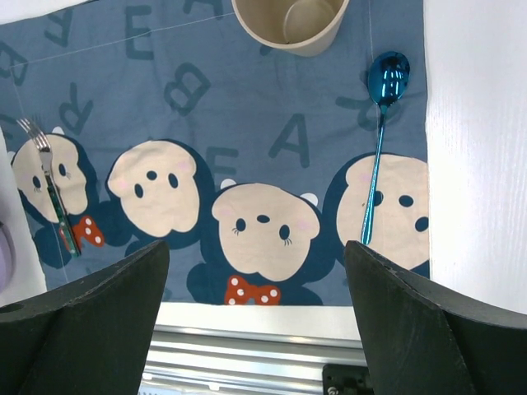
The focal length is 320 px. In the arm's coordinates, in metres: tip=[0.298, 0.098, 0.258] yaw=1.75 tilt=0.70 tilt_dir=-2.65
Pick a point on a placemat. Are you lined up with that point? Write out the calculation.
Placemat: pixel (198, 137)
Going straight down, the gripper lands at: (310, 175)
Error right in the picture ~ -0.140 m
Error up in the picture ~ 0.043 m
Picture right, in the arm's axes = (cos(yaw), sin(yaw)) = (cos(1.75), sin(1.75)) = (-0.178, 0.984)
Picture up, in the arm's axes = (-sin(yaw), cos(yaw)) = (-0.984, -0.178)
Move = error right * picture right + error up * picture up = -0.140 * (-0.178, 0.984) + 0.043 * (-0.984, -0.178) = (-0.017, -0.145) m
Target = tip + move = (0.298, 0.098) + (-0.017, -0.145) = (0.281, -0.047) m
Distance to move = sqrt((-0.017)**2 + (-0.145)**2) = 0.146 m
Lined up (within 0.02 m)? 0.146 >= 0.02, so no
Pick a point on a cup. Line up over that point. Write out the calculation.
Cup: pixel (300, 28)
Going straight down, the gripper lands at: (310, 175)
Error right in the picture ~ -0.015 m
Error up in the picture ~ 0.159 m
Picture right, in the arm's axes = (cos(yaw), sin(yaw)) = (cos(1.75), sin(1.75)) = (-0.178, 0.984)
Picture up, in the arm's axes = (-sin(yaw), cos(yaw)) = (-0.984, -0.178)
Move = error right * picture right + error up * picture up = -0.015 * (-0.178, 0.984) + 0.159 * (-0.984, -0.178) = (-0.154, -0.043) m
Target = tip + move = (0.298, 0.098) + (-0.154, -0.043) = (0.144, 0.055) m
Distance to move = sqrt((-0.154)**2 + (-0.043)**2) = 0.160 m
Lined up before the move (within 0.02 m)? 0.160 >= 0.02, so no
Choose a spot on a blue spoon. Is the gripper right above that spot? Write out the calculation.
Blue spoon: pixel (389, 74)
Going straight down, the gripper lands at: (310, 175)
Error right in the picture ~ 0.075 m
Error up in the picture ~ 0.105 m
Picture right, in the arm's axes = (cos(yaw), sin(yaw)) = (cos(1.75), sin(1.75)) = (-0.178, 0.984)
Picture up, in the arm's axes = (-sin(yaw), cos(yaw)) = (-0.984, -0.178)
Move = error right * picture right + error up * picture up = 0.075 * (-0.178, 0.984) + 0.105 * (-0.984, -0.178) = (-0.117, 0.055) m
Target = tip + move = (0.298, 0.098) + (-0.117, 0.055) = (0.181, 0.153) m
Distance to move = sqrt((-0.117)**2 + 0.055**2) = 0.129 m
Lined up (within 0.02 m)? 0.129 >= 0.02, so no
